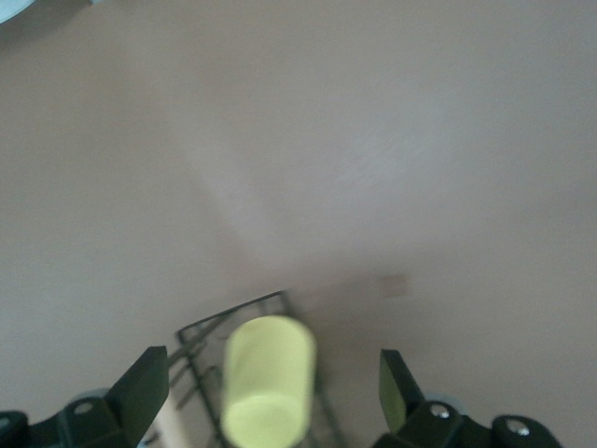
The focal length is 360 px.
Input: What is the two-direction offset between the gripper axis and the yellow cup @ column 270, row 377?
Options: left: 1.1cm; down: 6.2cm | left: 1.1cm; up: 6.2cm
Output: left: 1.1cm; down: 6.2cm
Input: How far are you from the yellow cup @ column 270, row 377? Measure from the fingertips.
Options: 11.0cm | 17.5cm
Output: 11.0cm
